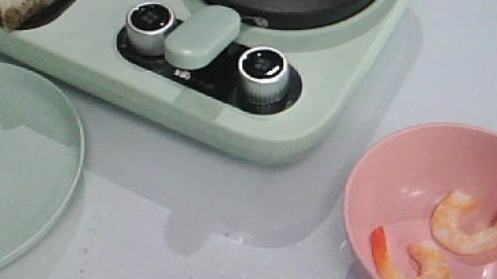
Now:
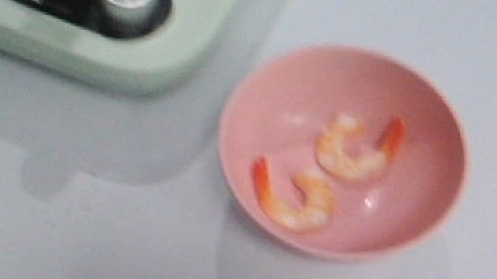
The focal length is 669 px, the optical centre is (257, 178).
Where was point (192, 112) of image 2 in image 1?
[315, 182]
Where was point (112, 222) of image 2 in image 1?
out of view
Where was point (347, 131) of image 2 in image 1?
[462, 207]
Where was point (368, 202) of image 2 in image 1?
[482, 276]
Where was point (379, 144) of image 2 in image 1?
[493, 222]
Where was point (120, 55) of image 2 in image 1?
[255, 128]
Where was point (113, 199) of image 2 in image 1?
[242, 258]
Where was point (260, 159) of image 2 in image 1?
[379, 230]
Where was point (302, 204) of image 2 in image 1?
[418, 274]
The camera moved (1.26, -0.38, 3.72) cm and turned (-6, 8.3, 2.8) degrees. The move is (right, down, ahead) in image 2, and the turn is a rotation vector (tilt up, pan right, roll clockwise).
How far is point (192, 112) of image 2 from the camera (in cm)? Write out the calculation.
Same point in image 1: (315, 182)
Lens distortion: small
With the camera's turn undone = (315, 182) rotated by (6, -8.3, -2.8) degrees = (216, 111)
Shift in x = 216 - 192 = 24 px
Pixels from centre = 216 - 257 = -41 px
Depth = (focal length · move right - pixels from centre · move ahead) / shift = (669 · 1.26 - (-41) · 3.72) / 24 = (842.94 - (-152.52)) / 24 = 995.46 / 24 = 41.5 cm
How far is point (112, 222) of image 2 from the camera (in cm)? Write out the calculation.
Same point in image 1: out of view, so can't triangulate
Estimated depth ≈ 38.4 cm
